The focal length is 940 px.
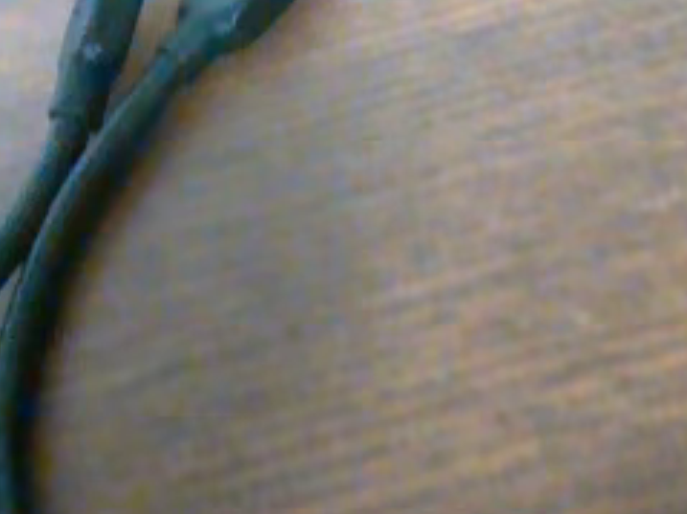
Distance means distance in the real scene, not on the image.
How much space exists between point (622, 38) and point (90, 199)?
0.088 meters

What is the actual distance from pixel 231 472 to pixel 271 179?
0.047 m

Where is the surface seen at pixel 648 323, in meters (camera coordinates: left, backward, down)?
(-0.041, -0.121, 0.009)

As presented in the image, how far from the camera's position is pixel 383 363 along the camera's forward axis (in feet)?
0.427

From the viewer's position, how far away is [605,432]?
115mm

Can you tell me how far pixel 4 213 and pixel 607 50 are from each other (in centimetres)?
10.1

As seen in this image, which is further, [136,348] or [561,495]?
[136,348]

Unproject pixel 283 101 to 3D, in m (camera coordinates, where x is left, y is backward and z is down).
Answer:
(0.009, -0.160, -0.025)

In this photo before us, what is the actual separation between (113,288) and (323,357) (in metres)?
0.037

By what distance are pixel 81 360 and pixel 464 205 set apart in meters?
0.060

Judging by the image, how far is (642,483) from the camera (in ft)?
0.362

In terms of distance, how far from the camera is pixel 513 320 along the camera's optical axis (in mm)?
127

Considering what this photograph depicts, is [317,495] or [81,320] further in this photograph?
[81,320]

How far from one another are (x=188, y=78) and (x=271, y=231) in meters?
0.035

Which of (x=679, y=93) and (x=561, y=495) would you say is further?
(x=679, y=93)

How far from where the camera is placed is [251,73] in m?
0.165

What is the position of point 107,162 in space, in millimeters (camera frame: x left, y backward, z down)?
(36, -159, -15)

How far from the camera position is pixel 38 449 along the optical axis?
14.0 cm

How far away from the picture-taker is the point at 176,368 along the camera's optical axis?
0.140m

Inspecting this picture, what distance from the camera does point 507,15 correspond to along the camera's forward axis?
155mm

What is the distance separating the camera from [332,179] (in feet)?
0.488
